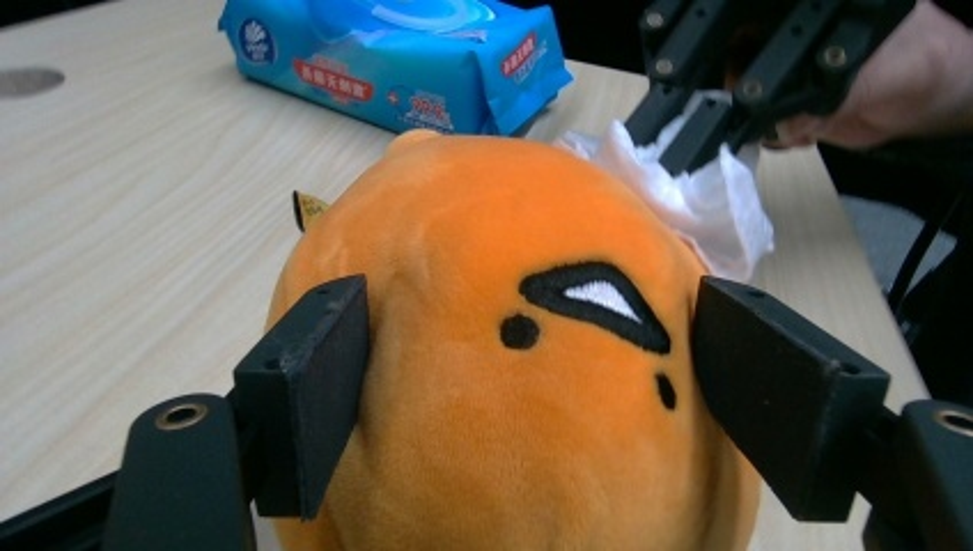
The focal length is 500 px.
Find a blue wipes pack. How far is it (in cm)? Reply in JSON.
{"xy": [448, 65], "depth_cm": 26.5}
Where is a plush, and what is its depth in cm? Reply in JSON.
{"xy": [538, 441], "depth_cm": 7.7}
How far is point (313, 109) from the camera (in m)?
0.325
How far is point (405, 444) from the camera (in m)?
0.079
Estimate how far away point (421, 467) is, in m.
0.077
